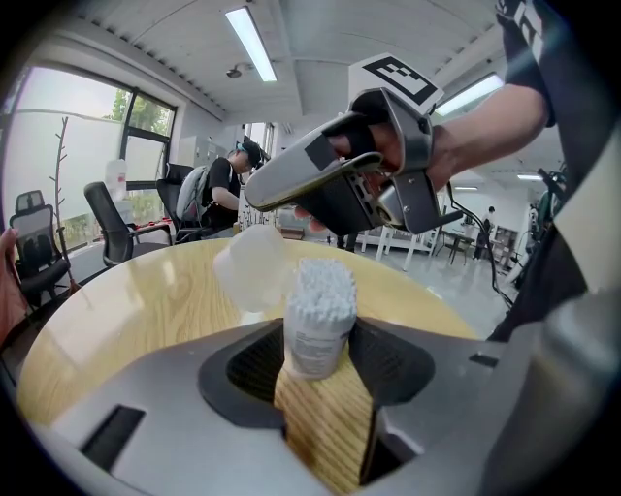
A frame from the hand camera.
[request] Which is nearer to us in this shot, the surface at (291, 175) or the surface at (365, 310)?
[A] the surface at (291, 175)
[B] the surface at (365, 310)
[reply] [A] the surface at (291, 175)
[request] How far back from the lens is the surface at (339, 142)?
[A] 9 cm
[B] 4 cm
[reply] [A] 9 cm
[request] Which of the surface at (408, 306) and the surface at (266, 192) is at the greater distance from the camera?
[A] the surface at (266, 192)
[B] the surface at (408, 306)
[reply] [B] the surface at (408, 306)
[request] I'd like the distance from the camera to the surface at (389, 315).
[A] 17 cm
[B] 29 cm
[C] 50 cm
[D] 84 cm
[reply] [A] 17 cm
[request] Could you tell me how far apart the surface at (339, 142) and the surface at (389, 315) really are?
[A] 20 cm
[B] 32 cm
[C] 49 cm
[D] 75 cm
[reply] [A] 20 cm
